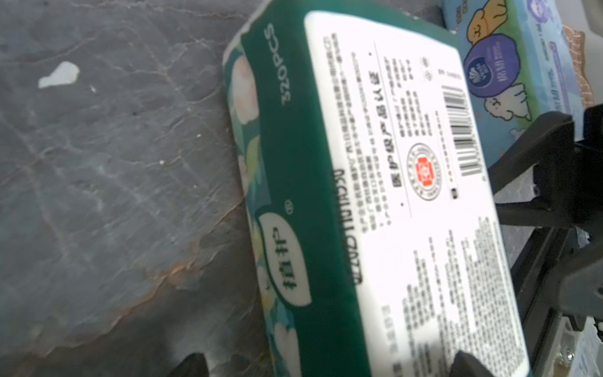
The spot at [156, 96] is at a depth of 120 millimeters.
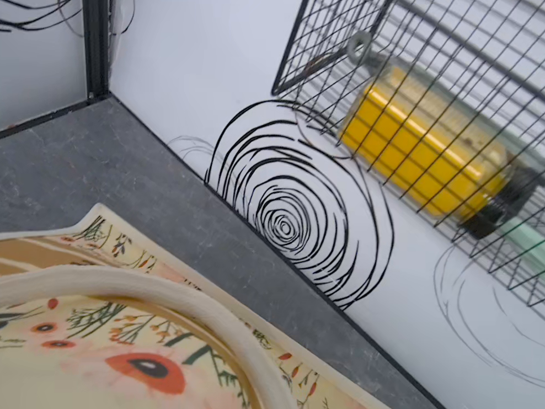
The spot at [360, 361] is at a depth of 508 millimeters.
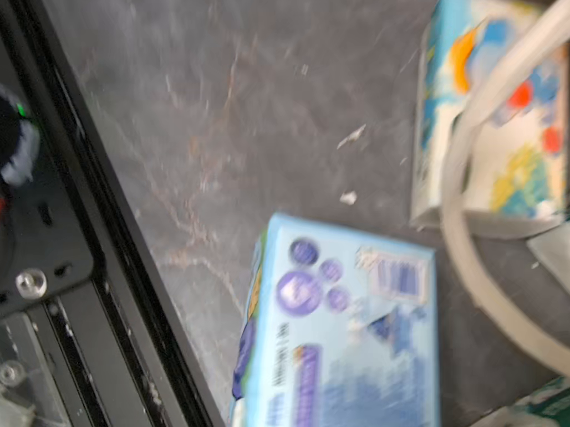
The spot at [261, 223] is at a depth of 266 millimeters.
